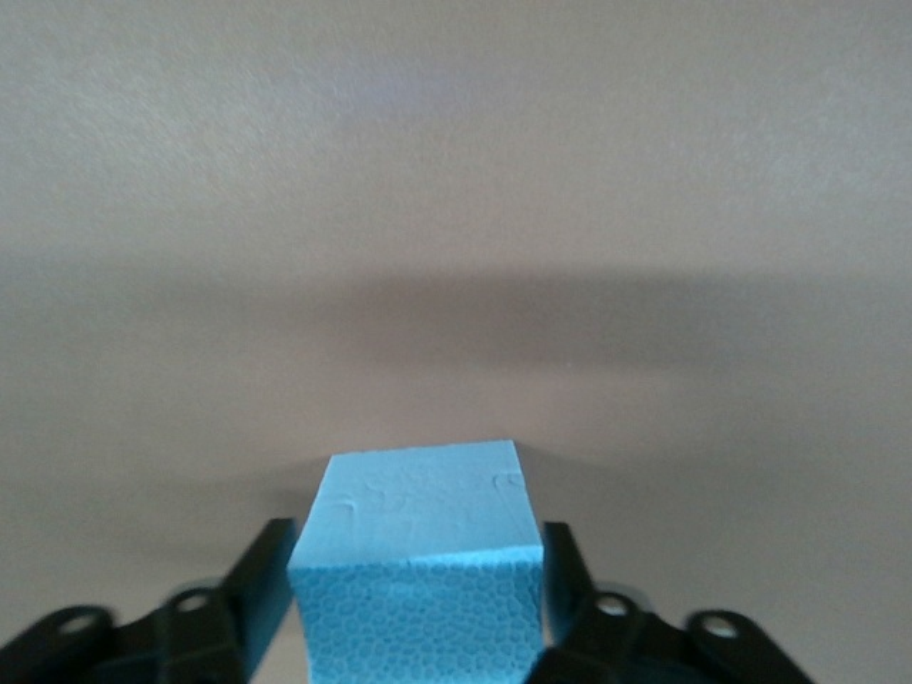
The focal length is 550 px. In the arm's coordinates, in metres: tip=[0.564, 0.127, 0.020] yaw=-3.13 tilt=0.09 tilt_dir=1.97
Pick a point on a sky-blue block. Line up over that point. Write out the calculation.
Sky-blue block: at (416, 562)
Where the gripper would land: (423, 544)
Offset right in the image ≈ 0.000 m
Offset up in the image ≈ 0.017 m (as if seen from straight overhead; perspective puts the point's pixel below the landing spot)
Image right, in the arm's axes = (cos(yaw), sin(yaw)) = (cos(-3.13), sin(-3.13)) = (-1.000, -0.012)
Image up, in the arm's axes = (-sin(yaw), cos(yaw)) = (0.012, -1.000)
Move = offset right · image right + offset up · image up = 0.000 · (-1.000, -0.012) + 0.017 · (0.012, -1.000) = (0.000, -0.017) m
New position = tip + move = (0.564, 0.127) + (0.000, -0.017) = (0.564, 0.110) m
Length of the move = √(0.000² + (-0.017)²) = 0.017 m
Lined up before moving (within 0.02 m)? 0.017 < 0.02, so yes
